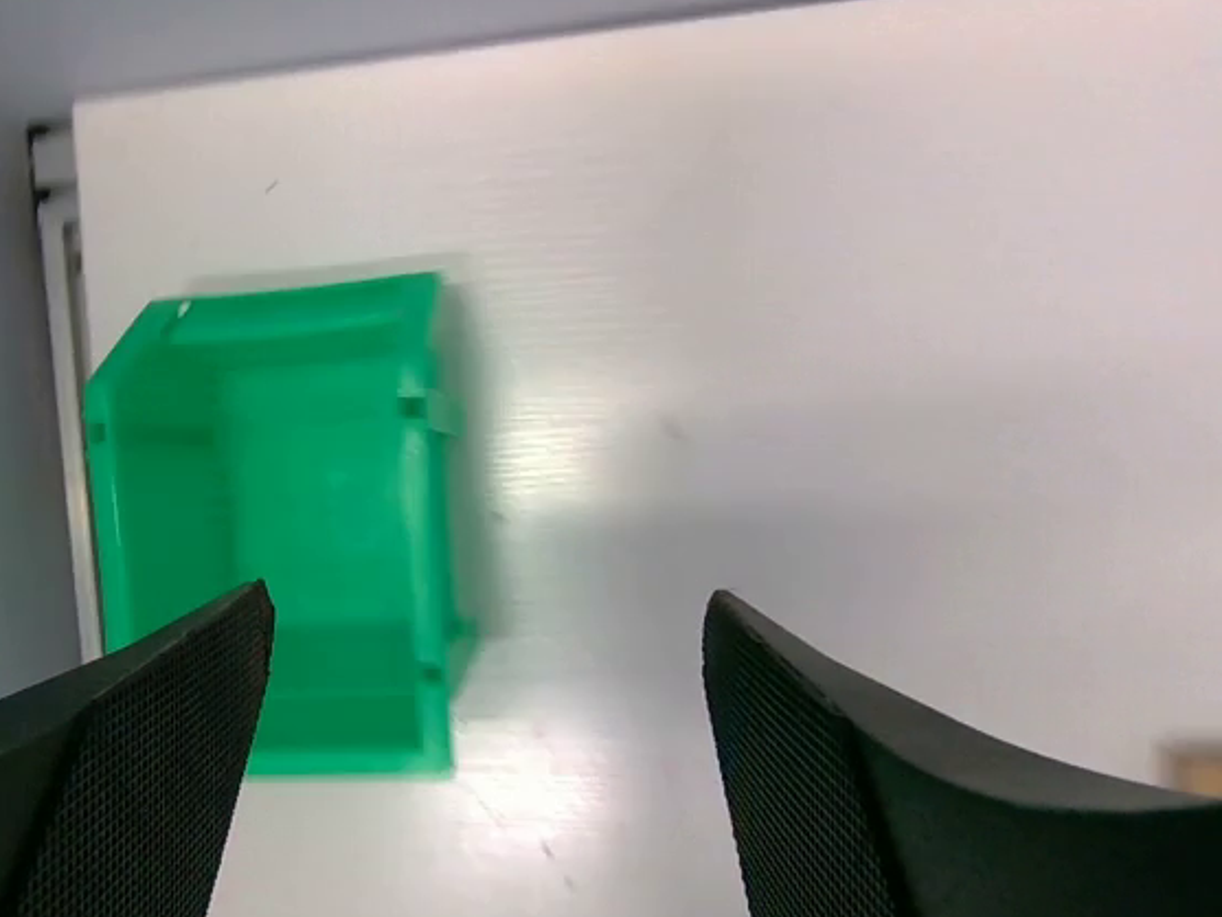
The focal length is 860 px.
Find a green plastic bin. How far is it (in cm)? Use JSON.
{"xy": [268, 428], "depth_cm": 36.9}
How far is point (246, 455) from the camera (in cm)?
37.1
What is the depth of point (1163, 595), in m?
0.330
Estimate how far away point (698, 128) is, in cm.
34.4
